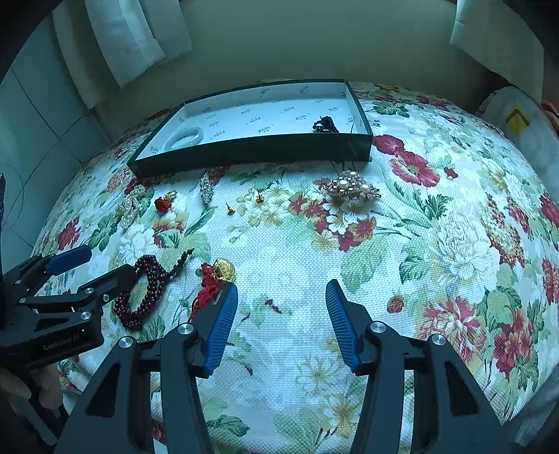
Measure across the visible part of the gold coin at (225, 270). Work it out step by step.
True size ≈ 1.7 cm
Edge pixels: (213, 270), (235, 270)
Apparent size = 235 - 213 = 22 px
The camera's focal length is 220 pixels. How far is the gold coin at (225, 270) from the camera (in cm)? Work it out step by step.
Depth = focal length * true size / apparent size = 220 * 1.7 / 22 = 17.0 cm
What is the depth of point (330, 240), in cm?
17.0
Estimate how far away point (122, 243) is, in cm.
20.5
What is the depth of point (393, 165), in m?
0.21
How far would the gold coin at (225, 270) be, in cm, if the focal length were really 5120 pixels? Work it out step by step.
Depth = focal length * true size / apparent size = 5120 * 1.7 / 22 = 395.6 cm
